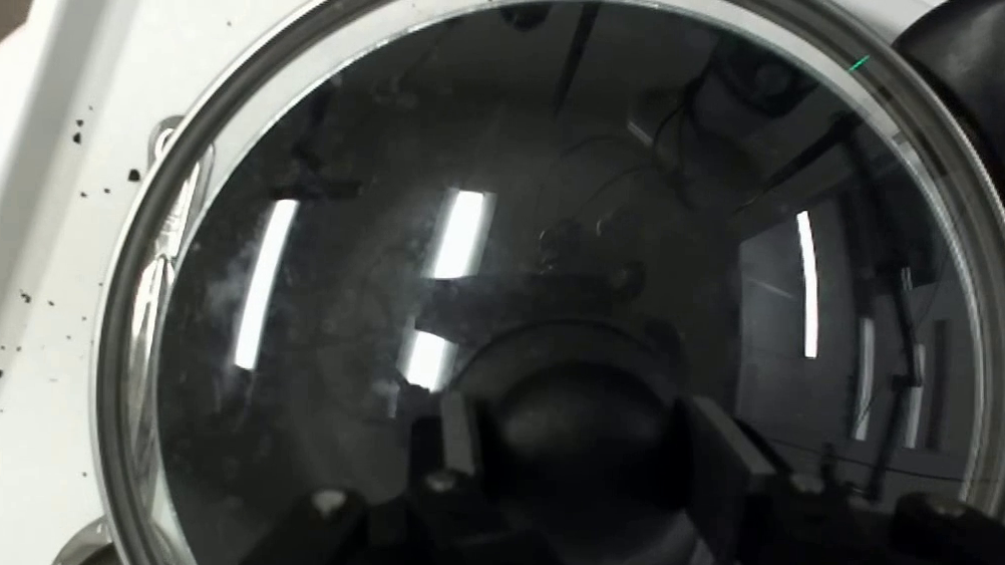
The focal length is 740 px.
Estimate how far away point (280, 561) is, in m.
0.105
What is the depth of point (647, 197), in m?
0.209
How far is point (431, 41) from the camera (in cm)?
20.3
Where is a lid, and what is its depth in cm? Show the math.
Pixel: (661, 190)
Endpoints: (99, 339), (1000, 210)
Span in pixels = √((1000 − 99)² + (339 − 210)²) = 910 px
Real span ≈ 25.6 cm
Depth = focal length × real span ÷ span in pixels = 740 × 25.6 ÷ 910 = 20.8 cm
